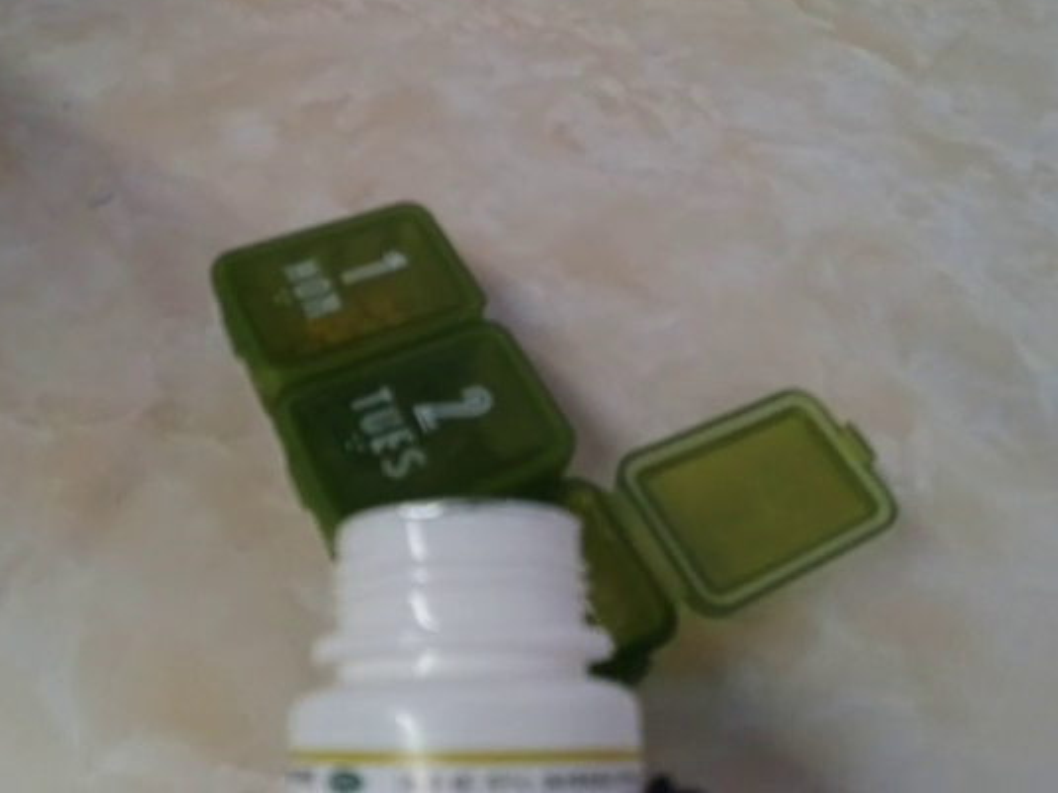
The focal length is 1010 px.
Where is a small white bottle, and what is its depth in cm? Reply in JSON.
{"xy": [461, 649], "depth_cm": 8.4}
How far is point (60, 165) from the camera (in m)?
0.215
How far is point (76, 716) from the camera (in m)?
0.139
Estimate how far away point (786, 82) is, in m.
0.254
